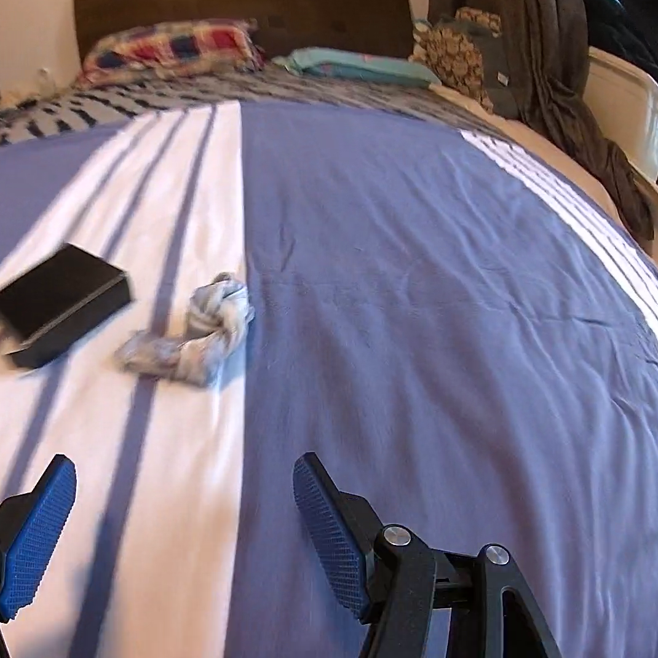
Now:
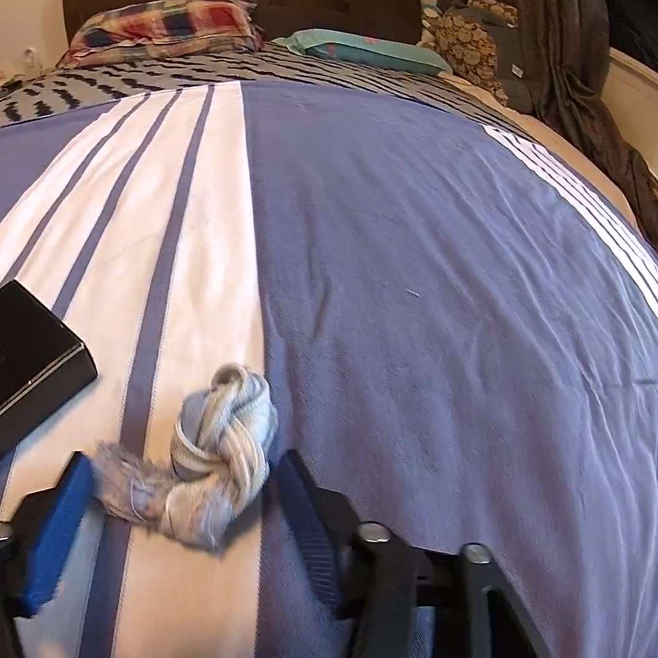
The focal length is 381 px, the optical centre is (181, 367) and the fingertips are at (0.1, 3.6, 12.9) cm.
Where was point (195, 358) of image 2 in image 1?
[200, 281]
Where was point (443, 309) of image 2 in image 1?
[382, 257]
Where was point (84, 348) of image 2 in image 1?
[125, 275]
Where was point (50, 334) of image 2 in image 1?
[99, 270]
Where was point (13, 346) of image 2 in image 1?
[74, 278]
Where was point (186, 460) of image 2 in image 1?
[196, 323]
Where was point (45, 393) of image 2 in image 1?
[97, 308]
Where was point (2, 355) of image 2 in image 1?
[66, 283]
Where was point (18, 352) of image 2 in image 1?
[77, 281]
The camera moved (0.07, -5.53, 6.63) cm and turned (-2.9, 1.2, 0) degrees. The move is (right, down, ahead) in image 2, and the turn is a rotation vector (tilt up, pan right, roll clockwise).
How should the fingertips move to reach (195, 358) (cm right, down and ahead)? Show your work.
In image 1: (200, 281)
Lens distortion: small
Without the rotation = (200, 281) rotated by (2.9, -1.2, 0) degrees = (192, 261)
Parallax in y = 261 - 358 = -97 px
Pixels from centre = 261 - 367 = -106 px
Depth = (focal length * move down - pixels from centre * move ahead) / parallax = (381 * (-5.53) - (-106) * 6.63) / (-97) = (-2106.93 - (-702.78)) / (-97) = -1404.15 / (-97) = 14.5 cm
Right of the camera = (x - centre x) * depth / focal length = (195 - 181) * 14.5 / 381 = 0.5 cm
Down from the camera = (y - centre y) * depth / focal length = (358 - 367) * 14.5 / 381 = -0.3 cm
Offset = (right, down, depth) - fingertips = (0.5, -0.3, 14.5) - (0.1, 3.6, 12.9) = (0.4, -3.9, 1.6) cm
Would the fingertips close on that exact spot? no
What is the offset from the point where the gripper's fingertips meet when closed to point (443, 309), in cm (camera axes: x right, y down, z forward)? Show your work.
In image 1: (382, 257)
Lens distortion: too large to triangulate
Depth by eye ~ 15.3 cm
Right of the camera ~ 12.9 cm
Down from the camera ~ -2.8 cm
Offset = (right, down, depth) - fingertips = (12.9, -2.8, 15.3) - (0.1, 3.6, 12.9) = (12.8, -6.4, 2.4) cm
Would the fingertips close on that exact spot? no
